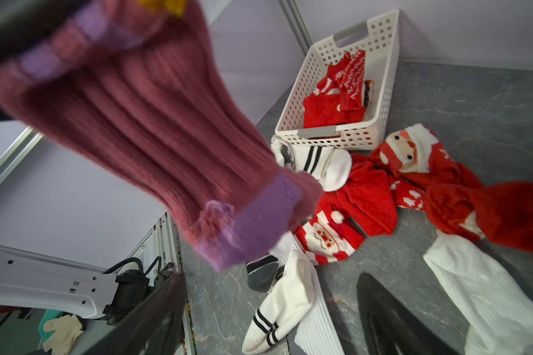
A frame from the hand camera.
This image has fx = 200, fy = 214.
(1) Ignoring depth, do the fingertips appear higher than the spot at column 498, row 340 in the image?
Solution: yes
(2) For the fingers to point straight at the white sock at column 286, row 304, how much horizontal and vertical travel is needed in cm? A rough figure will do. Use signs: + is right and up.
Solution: (2, -21)
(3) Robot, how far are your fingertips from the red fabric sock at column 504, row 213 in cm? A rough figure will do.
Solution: 28
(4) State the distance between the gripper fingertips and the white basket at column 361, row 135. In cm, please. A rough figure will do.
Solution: 32
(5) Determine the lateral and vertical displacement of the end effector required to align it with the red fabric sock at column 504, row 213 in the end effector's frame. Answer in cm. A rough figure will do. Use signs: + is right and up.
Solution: (26, -5)
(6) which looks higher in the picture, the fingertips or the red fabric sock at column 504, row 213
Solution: the red fabric sock at column 504, row 213
